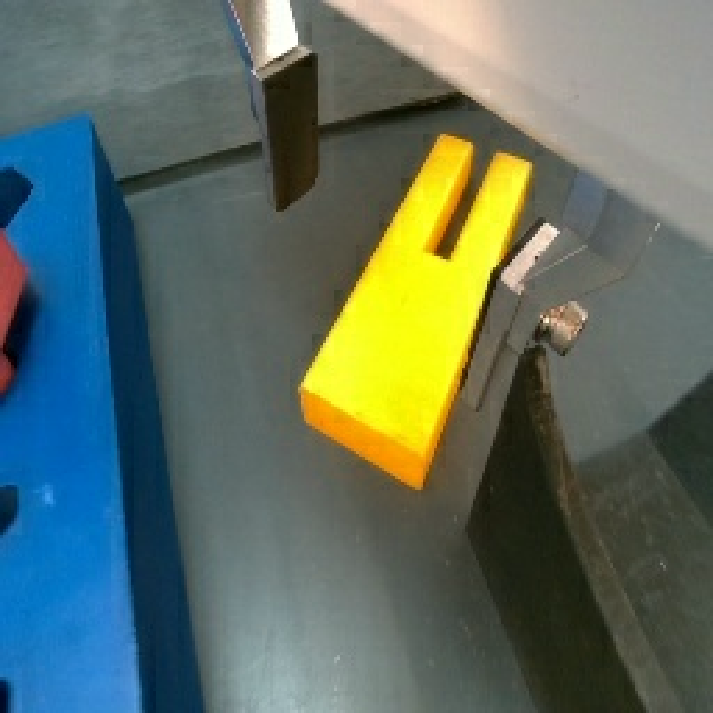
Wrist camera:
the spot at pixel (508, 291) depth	10.1 cm
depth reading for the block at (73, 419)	12.8 cm
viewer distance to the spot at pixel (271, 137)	14.5 cm
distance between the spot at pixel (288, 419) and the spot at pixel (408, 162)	15.2 cm
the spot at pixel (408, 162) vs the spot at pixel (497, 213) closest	the spot at pixel (497, 213)
